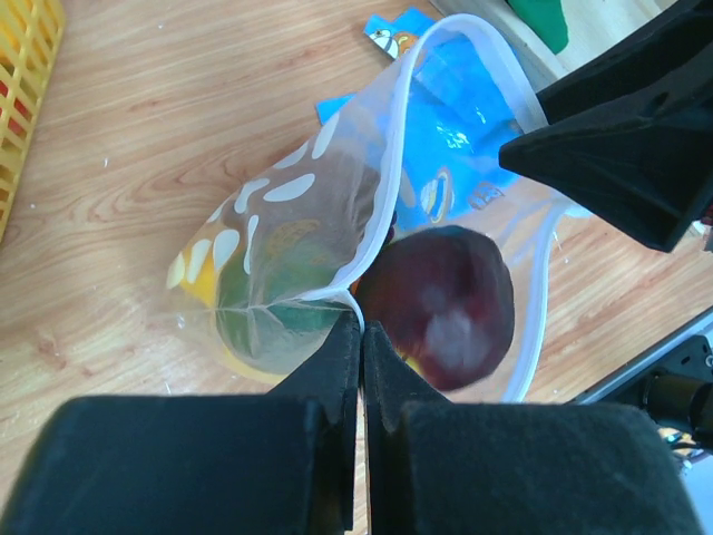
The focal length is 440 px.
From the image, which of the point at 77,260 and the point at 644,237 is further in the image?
the point at 77,260

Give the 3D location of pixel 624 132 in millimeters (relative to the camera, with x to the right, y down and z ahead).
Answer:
(90, -48, 148)

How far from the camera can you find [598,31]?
0.496 metres

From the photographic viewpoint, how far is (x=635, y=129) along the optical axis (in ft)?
0.475

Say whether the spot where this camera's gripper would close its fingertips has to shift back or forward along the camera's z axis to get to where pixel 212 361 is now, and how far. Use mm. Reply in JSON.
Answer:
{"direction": "forward", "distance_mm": 231}

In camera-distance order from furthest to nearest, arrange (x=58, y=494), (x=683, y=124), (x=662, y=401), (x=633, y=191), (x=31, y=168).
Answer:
1. (x=662, y=401)
2. (x=31, y=168)
3. (x=633, y=191)
4. (x=683, y=124)
5. (x=58, y=494)

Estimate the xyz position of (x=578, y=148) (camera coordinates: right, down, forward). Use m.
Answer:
(0.084, -0.048, 0.168)

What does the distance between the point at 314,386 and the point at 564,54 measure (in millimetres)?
531

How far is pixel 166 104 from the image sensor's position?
37.0 cm

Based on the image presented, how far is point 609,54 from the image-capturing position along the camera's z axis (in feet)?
0.554

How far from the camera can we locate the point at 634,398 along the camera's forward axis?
1.663ft

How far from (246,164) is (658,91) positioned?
0.325m

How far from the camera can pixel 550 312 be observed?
48.3cm

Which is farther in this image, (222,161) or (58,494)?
(222,161)

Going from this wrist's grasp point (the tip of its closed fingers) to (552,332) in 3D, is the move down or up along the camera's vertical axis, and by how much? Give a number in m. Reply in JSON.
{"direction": "down", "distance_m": 0.050}

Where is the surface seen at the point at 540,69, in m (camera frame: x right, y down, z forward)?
(0.175, -0.199, 0.425)

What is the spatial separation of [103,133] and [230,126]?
4.02 inches

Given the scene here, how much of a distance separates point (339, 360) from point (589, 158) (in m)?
0.133

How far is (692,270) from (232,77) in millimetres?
584

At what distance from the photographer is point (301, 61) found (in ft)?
1.323

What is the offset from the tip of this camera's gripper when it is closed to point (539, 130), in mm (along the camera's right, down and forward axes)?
(73, -76, 29)

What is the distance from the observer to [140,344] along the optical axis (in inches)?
14.33

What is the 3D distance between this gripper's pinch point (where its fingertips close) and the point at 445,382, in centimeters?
4.3

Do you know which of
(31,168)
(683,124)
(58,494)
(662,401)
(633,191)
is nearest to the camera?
(58,494)

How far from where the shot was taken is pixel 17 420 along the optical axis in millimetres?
338

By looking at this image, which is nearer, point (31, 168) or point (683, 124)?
point (683, 124)
